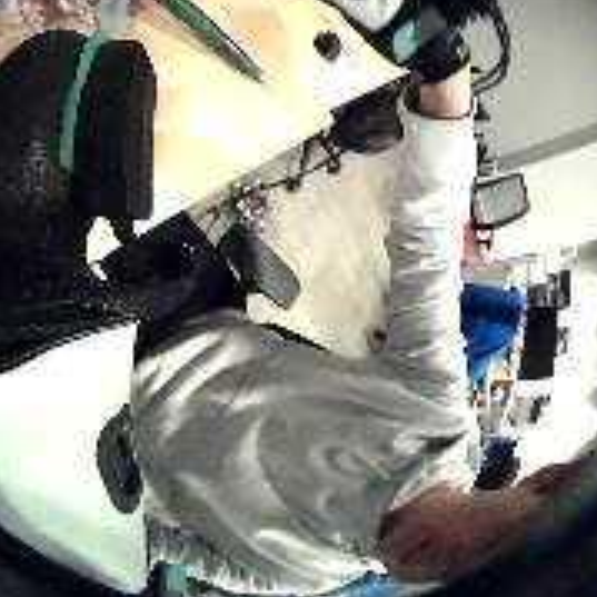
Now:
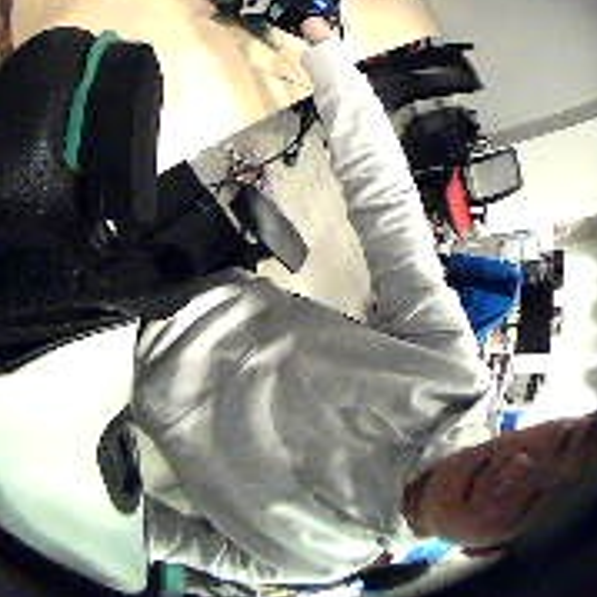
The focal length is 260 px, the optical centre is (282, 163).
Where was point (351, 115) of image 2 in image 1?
moved
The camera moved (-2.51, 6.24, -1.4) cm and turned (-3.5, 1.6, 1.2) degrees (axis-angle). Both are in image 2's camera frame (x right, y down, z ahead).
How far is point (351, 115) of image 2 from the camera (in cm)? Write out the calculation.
In image 1: it moved, so can't triangulate
Depth ≈ 36.9 cm
